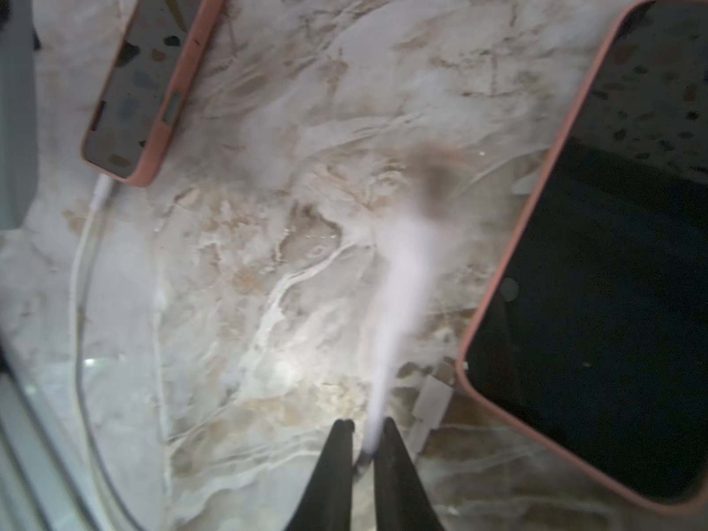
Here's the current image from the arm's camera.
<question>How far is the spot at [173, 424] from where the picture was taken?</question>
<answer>It's about 16.4 cm away.</answer>
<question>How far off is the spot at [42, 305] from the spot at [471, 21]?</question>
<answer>I get 32.2 cm.</answer>
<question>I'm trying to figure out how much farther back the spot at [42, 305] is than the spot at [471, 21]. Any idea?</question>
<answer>It's 9.1 cm deeper.</answer>
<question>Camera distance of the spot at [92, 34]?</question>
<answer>The depth is 25.6 cm.</answer>
